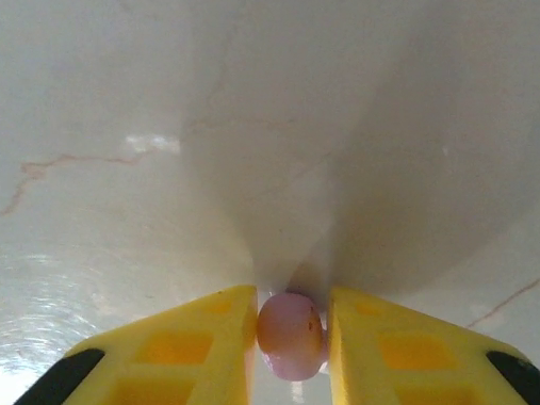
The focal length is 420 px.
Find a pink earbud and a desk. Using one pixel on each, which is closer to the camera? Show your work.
Pink earbud: at (290, 335), depth ≈ 8.9 cm
Desk: at (267, 60), depth ≈ 6.5 cm
Compare the depths: 6.5 < 8.9
Answer: desk
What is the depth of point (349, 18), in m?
0.061
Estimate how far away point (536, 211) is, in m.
0.078
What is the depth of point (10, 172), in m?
0.083
